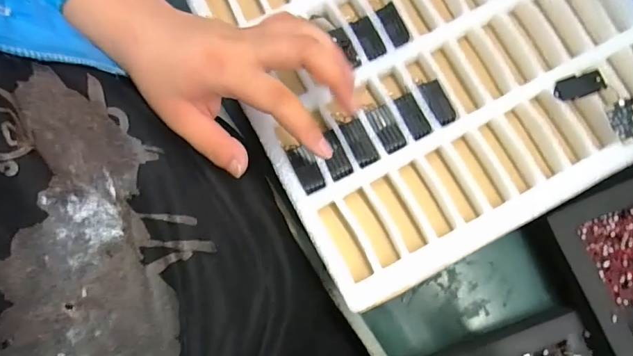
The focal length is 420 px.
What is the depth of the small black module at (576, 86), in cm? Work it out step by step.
Edge pixels: (553, 94), (603, 78)
Actual span ≈ 4.3 cm
Apparent span = √((603 − 553)² + (94 − 78)²) = 52 px
Distance = focal length × actual span / apparent span = 420 × 4.3 / 52 = 34.7 cm
